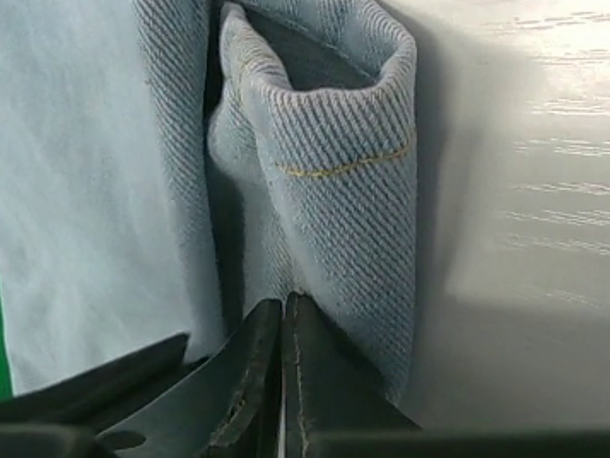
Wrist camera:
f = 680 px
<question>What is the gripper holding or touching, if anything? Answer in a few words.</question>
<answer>folded blue denim cloth</answer>
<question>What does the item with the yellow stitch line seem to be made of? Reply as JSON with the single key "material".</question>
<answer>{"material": "denim"}</answer>
<question>I'd like to know the distance between the spot at (50, 101) and the point at (470, 93). Tell me briefly.</question>
<answer>I'd say 14.3 cm.</answer>
<question>Looking at this photo, is the point at (272, 361) farther from the camera than the spot at (50, 101)? True or false?</question>
<answer>False.</answer>
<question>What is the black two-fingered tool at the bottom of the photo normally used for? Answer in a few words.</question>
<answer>gripping and picking things up</answer>
<question>Need depth of the point at (470, 93) from the camera. Tell me briefly.</question>
<answer>Roughly 9.7 cm.</answer>
